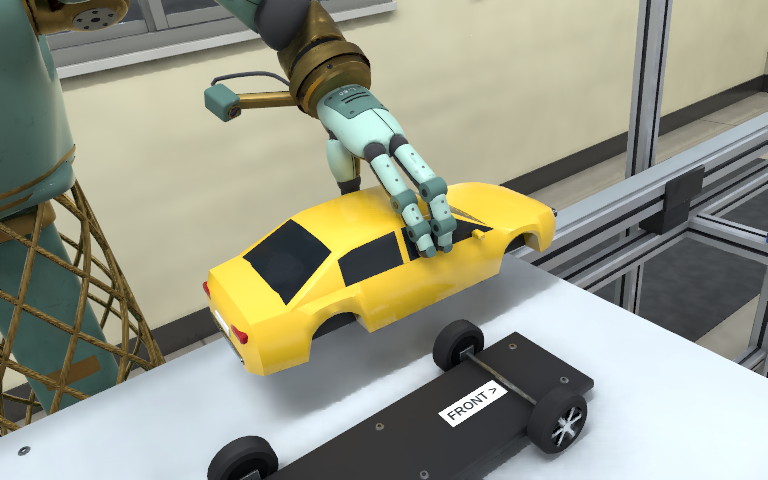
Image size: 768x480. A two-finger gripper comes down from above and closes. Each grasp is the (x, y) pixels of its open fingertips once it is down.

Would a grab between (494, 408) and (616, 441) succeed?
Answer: Yes

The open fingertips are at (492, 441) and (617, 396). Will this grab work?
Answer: Yes

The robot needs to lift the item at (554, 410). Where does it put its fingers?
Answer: [[533, 401], [582, 438]]

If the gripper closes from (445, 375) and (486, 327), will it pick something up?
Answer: Yes

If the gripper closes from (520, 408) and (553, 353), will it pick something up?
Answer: No

